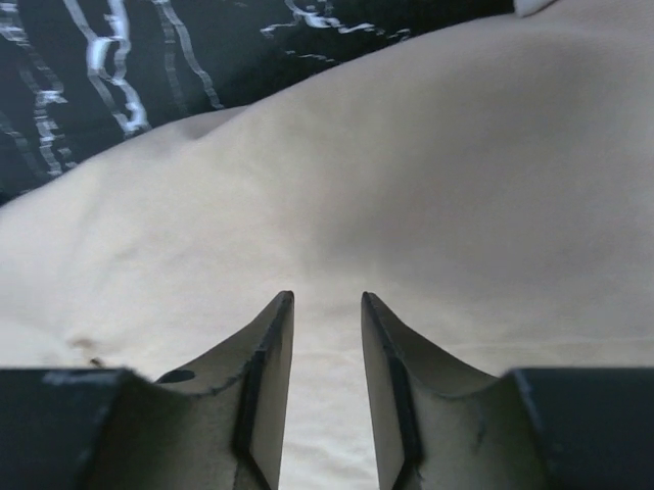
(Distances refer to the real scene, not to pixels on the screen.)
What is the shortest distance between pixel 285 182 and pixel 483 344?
0.325 ft

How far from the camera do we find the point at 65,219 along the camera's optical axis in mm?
223

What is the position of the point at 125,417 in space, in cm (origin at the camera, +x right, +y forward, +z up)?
(-1.9, 3.6, -1.5)

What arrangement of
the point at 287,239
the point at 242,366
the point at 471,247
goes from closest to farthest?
the point at 242,366
the point at 471,247
the point at 287,239

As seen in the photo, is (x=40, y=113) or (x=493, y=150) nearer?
(x=493, y=150)

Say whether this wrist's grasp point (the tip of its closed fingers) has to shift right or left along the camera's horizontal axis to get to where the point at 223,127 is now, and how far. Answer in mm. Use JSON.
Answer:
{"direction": "left", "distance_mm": 41}

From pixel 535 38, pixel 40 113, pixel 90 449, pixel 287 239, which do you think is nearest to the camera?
pixel 90 449

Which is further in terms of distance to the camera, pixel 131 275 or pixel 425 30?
pixel 131 275

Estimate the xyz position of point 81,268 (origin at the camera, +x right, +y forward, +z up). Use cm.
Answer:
(-14.8, 23.5, -1.2)

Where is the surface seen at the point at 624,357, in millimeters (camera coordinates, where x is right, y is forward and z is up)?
(100, 134, -37)

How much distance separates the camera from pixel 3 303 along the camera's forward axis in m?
0.287

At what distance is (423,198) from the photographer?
140 mm

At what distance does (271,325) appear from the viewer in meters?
0.108

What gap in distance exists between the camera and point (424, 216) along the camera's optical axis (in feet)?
0.468

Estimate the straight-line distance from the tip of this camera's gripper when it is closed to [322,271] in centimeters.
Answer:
2.2

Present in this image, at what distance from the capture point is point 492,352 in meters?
0.153

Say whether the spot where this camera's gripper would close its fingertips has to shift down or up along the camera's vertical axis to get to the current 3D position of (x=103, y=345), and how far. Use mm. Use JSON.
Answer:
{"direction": "down", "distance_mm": 43}

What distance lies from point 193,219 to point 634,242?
169 mm

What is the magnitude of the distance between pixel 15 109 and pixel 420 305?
22.3 centimetres

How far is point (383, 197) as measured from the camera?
14.5 cm

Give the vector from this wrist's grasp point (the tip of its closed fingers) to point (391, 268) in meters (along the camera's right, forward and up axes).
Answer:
(0.025, 0.007, 0.012)

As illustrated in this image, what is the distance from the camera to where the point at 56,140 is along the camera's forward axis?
201 mm

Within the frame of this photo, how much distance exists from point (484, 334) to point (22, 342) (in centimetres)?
32.1

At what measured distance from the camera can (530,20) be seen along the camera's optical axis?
0.353 ft

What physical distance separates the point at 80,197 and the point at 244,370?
18.4cm

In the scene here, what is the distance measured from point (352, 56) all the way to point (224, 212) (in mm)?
85

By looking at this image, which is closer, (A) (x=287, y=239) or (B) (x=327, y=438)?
(A) (x=287, y=239)
